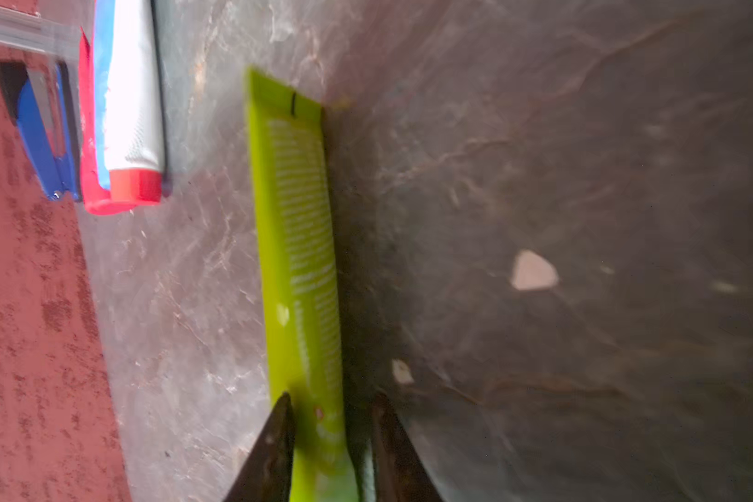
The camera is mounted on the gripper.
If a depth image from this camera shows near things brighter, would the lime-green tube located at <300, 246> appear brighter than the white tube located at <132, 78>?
Yes

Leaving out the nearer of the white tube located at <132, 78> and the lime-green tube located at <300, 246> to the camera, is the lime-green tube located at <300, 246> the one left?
No

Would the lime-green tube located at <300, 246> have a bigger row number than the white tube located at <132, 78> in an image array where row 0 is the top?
Yes

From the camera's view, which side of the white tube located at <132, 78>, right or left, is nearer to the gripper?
Right

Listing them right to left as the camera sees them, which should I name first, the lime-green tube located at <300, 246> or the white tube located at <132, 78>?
The lime-green tube

